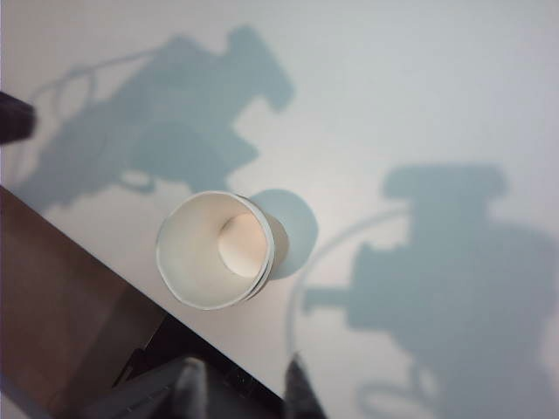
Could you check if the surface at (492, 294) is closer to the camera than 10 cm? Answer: No.
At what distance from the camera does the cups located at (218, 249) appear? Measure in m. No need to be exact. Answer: About 0.33 m.
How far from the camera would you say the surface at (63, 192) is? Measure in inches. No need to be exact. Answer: About 16 in.
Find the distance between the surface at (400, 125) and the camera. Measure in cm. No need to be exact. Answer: About 34 cm.
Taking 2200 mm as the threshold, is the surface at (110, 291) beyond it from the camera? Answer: No.
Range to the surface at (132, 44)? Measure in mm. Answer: About 397 mm.
